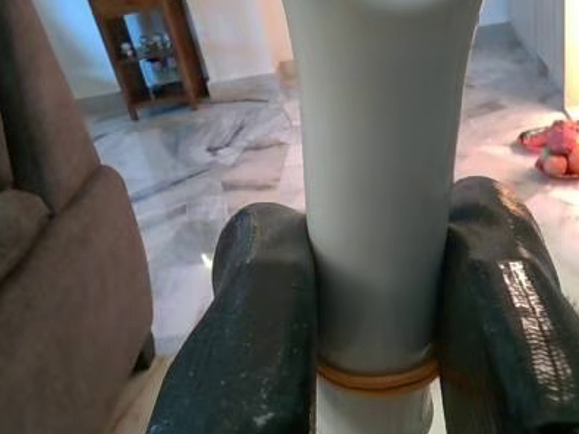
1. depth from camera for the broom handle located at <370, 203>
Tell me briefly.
Approximately 7.7 cm.
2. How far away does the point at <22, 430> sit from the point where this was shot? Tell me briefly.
About 83.0 cm.
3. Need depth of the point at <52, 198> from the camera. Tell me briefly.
95.7 cm, roughly.
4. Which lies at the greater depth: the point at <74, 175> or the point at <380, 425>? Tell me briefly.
The farther one is the point at <74, 175>.
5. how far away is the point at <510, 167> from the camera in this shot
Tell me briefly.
Approximately 166.7 cm.
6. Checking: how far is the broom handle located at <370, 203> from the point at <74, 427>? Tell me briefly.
Approximately 96.7 cm.
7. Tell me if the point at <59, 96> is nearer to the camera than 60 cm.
No.
